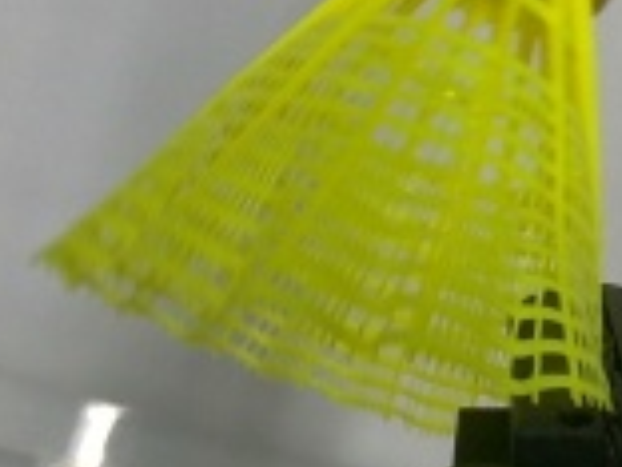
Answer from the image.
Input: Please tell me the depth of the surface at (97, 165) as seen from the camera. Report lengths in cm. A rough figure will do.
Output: Depth: 25 centimeters.
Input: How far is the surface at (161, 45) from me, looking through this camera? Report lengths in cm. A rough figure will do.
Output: The camera is 25 centimeters from the surface at (161, 45).
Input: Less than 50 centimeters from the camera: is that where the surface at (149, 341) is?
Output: Yep.
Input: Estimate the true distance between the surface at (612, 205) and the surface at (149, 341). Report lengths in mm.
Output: 131 millimeters
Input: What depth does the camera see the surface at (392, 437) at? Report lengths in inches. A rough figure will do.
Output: The camera is 9 inches from the surface at (392, 437).
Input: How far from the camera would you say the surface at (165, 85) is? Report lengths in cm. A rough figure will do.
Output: The surface at (165, 85) sits about 25 centimeters away.
